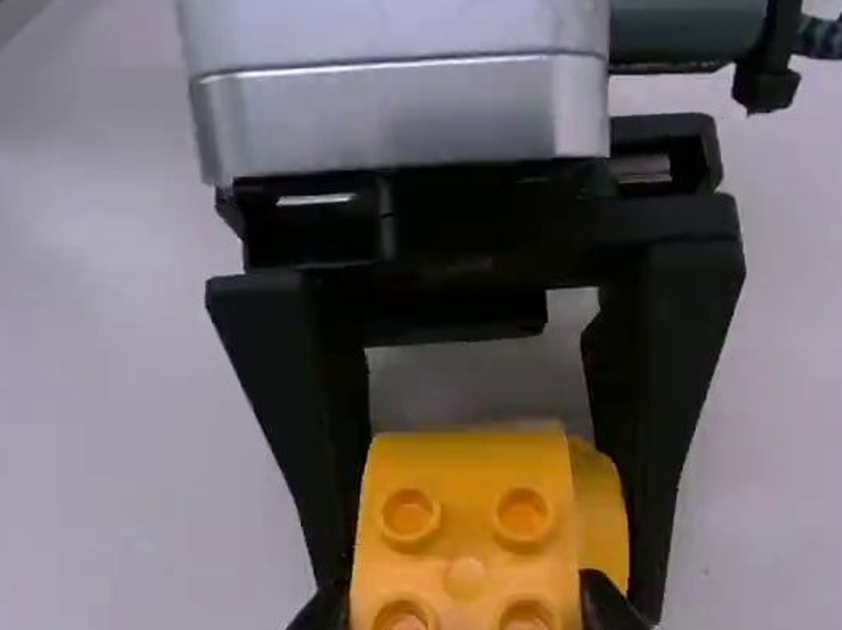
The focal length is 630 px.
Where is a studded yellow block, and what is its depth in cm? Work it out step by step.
Pixel: (483, 524)
Endpoints: (352, 581), (578, 605)
Size in the image = √((578 - 352)² + (605 - 581)²) = 227 px
True size ≈ 3.1 cm
Distance = focal length × true size / size in the image = 630 × 3.1 / 227 = 8.6 cm
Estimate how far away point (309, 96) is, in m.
0.088
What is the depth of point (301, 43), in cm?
8.6
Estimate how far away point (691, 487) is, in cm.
15.6
